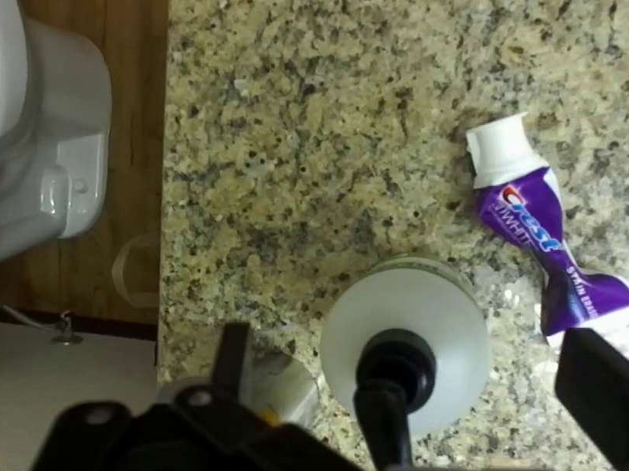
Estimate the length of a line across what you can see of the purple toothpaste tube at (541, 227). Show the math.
True size ≈ 11.2 cm
Endpoints: (484, 124), (592, 319)
Size in the image = √((592 - 484)² + (319 - 124)²) = 223 px
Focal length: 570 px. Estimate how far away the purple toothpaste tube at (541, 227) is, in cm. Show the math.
Distance from the camera = focal length · true size / size in the image = 570 · 11.2 / 223 = 28.6 cm
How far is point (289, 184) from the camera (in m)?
0.343
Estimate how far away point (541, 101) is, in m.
0.303
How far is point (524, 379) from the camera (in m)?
0.321
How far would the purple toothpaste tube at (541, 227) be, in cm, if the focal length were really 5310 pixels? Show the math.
Distance from the camera = focal length · true size / size in the image = 5310 · 11.2 / 223 = 266.7 cm
